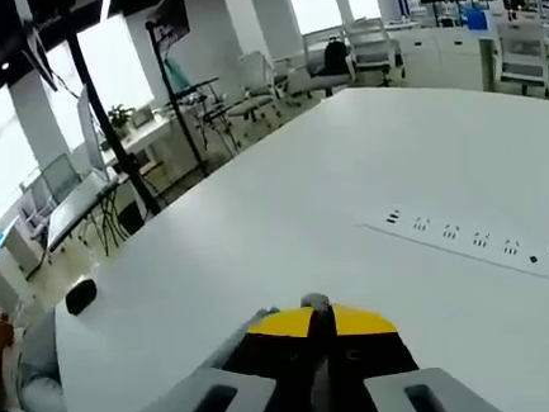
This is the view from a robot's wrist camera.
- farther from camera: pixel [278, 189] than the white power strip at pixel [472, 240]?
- Yes
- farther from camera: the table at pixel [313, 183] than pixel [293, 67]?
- No
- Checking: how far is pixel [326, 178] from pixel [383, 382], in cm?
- ~44.5 centimetres
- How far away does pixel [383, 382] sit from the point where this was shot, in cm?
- ~5.3 centimetres
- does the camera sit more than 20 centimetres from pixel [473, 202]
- Yes
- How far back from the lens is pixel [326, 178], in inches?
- ~19.0 inches
